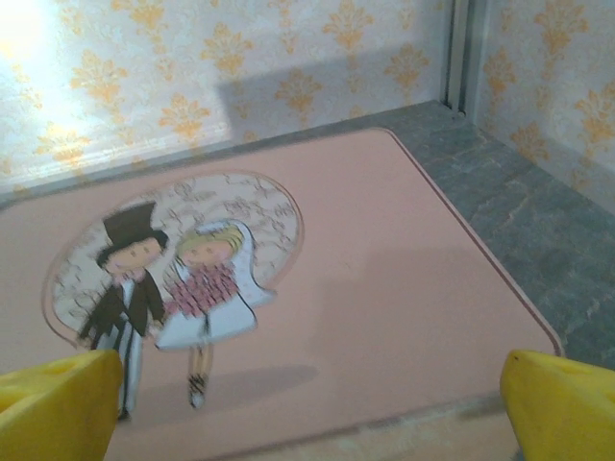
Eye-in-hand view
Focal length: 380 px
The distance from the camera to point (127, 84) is 416 millimetres.
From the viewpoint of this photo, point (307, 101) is 474 millimetres away.
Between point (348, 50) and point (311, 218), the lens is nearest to point (311, 218).
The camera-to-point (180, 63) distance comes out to 417 millimetres.
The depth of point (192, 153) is 474 millimetres.
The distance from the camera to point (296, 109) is 477 millimetres.
